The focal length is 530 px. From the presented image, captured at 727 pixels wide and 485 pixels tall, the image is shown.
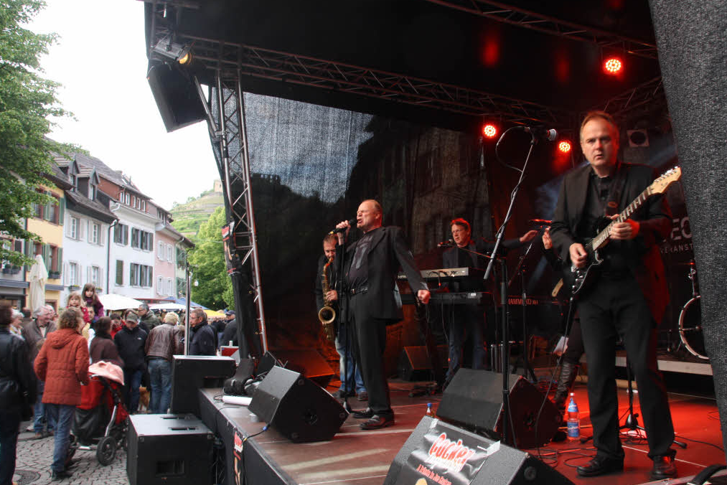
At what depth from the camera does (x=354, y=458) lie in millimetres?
3058

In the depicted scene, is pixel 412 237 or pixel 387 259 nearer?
pixel 387 259

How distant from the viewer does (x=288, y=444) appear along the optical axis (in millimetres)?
3374

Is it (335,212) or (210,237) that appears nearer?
(335,212)

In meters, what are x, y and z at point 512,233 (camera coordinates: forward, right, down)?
(9.40, 2.65, -0.16)

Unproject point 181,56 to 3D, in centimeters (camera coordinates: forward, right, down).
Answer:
(710, -246, -251)

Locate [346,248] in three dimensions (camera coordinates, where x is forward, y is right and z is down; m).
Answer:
(4.87, -0.16, 0.06)

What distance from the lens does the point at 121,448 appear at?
6606mm

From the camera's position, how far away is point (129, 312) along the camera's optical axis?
29.2 ft

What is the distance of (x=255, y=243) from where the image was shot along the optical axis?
7.66 meters

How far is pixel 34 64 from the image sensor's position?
15.1 meters

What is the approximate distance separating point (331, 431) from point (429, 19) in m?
5.71

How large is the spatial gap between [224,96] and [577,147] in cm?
619

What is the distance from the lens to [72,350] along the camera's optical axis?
568 centimetres

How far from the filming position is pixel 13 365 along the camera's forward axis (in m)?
4.76

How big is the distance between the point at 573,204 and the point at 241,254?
581 cm

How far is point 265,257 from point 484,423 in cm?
559

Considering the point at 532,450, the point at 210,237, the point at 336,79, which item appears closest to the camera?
the point at 532,450

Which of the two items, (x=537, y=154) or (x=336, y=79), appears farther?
(x=537, y=154)

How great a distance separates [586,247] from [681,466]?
4.06 ft

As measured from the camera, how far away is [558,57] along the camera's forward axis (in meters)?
7.81

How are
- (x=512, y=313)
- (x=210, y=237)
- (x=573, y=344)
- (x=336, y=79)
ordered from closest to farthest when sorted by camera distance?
(x=573, y=344) → (x=512, y=313) → (x=336, y=79) → (x=210, y=237)

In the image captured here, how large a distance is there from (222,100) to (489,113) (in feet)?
14.7
